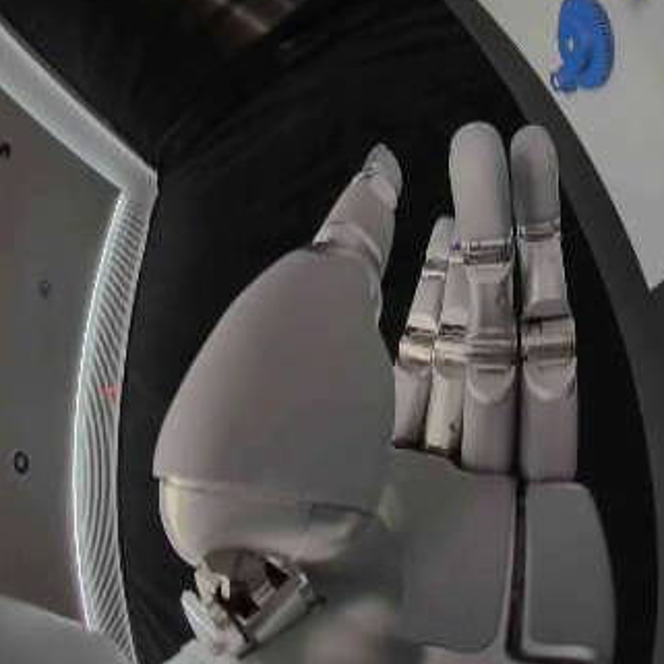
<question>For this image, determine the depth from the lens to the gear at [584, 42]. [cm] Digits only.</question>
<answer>9.5</answer>
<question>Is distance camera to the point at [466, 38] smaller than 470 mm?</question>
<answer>no</answer>
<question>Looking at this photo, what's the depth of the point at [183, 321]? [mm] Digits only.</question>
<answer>1164</answer>
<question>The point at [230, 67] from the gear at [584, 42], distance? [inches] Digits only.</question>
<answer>56.5</answer>
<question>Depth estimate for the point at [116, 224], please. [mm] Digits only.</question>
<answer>1290</answer>
